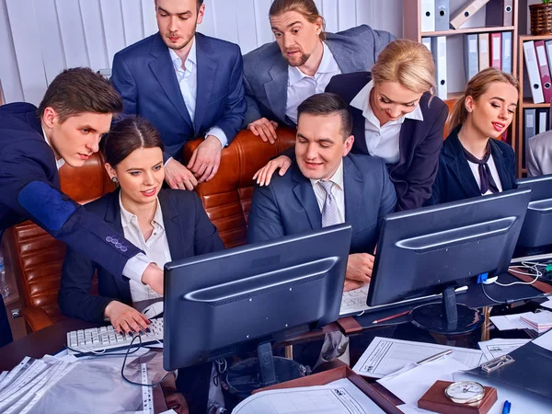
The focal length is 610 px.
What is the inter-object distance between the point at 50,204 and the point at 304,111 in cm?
101

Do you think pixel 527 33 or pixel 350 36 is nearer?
pixel 350 36

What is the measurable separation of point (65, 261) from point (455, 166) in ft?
5.30

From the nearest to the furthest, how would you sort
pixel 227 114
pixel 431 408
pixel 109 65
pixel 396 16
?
pixel 431 408, pixel 227 114, pixel 109 65, pixel 396 16

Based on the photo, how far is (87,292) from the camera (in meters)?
2.01

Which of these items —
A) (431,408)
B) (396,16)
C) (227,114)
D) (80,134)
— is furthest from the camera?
(396,16)

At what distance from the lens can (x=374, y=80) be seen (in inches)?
87.9

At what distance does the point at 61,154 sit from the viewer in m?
1.82

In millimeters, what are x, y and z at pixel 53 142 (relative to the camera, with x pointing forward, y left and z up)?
(1812, 657, 192)

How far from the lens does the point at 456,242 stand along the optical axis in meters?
1.59

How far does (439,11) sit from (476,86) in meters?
1.42

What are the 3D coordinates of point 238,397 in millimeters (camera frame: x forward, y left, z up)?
(1358, 83, -424)

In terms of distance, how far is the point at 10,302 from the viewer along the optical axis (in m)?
3.09

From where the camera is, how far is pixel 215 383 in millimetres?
1420

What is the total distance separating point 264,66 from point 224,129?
41 centimetres

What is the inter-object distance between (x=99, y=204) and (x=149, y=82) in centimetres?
70

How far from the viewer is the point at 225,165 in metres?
2.55

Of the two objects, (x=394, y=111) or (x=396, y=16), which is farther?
(x=396, y=16)

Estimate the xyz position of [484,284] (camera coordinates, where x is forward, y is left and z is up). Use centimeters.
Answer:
(192, -65, -24)

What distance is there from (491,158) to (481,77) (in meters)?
0.35

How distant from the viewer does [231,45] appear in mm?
2734

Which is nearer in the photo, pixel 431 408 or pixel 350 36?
pixel 431 408

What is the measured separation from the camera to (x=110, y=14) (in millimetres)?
3303
